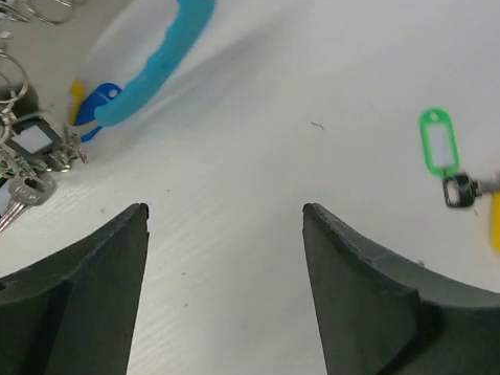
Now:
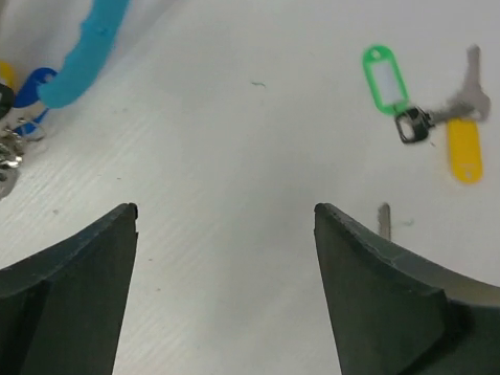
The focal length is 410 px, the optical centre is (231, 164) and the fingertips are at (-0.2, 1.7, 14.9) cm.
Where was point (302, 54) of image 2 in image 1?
[364, 104]
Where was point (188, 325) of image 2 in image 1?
[208, 342]
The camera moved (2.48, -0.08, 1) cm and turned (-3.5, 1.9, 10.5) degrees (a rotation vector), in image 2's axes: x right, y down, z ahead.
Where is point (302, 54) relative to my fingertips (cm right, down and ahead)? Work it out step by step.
Same point in image 1: (364, 104)
Lens distortion: small
Without the rotation = (364, 104) rotated by (3.5, -1.9, -10.5) degrees = (335, 57)
Disparity in x = 335 − 302 = 33 px
Pixels from centre = 335 − 231 = 104 px
Depth = (focal length × move right − pixels from centre × move ahead) ÷ disparity = (410 × 2.48 − 104 × 1) ÷ 33 = (1016.8 − 104) ÷ 33 = 912.8 ÷ 33 = 27.7 cm
Right of the camera = (x − centre x) × depth ÷ focal length = (302 − 231) × 27.7 ÷ 410 = 4.8 cm
Down from the camera = (y − centre y) × depth ÷ focal length = (54 − 164) × 27.7 ÷ 410 = -7.4 cm
From the fingertips = (right, down, depth) − fingertips = (4.8, -7.4, 27.7) − (-0.2, 1.7, 14.9) = (5.0, -9.1, 12.8) cm
Would the fingertips close on that exact spot? no
